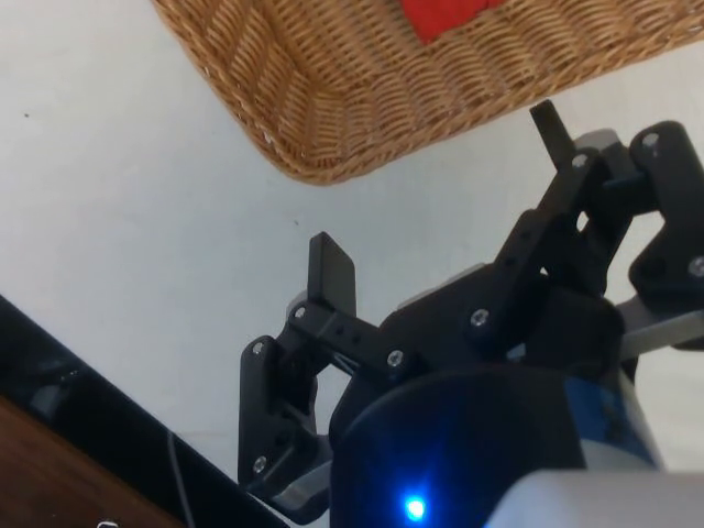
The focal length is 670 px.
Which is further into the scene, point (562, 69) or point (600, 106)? Looks like point (600, 106).
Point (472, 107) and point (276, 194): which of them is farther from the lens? Point (276, 194) is the farther one.
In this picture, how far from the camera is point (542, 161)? It's roughly 47.3 centimetres from the lens.
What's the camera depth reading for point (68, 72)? Maybe 44.8 centimetres.
